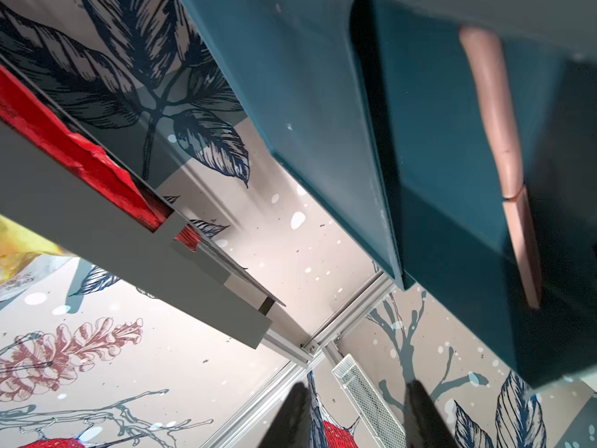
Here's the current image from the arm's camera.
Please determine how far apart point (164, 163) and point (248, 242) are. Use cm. Looks like 18.0 centimeters.
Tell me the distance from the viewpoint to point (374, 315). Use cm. Estimated at 77.8 centimeters.
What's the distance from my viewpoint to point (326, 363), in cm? It's about 76.6 centimeters away.
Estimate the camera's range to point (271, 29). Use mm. Estimated at 125 millimeters.
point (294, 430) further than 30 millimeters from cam yes
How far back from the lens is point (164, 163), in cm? Roughly 41.0 centimeters from the viewpoint.
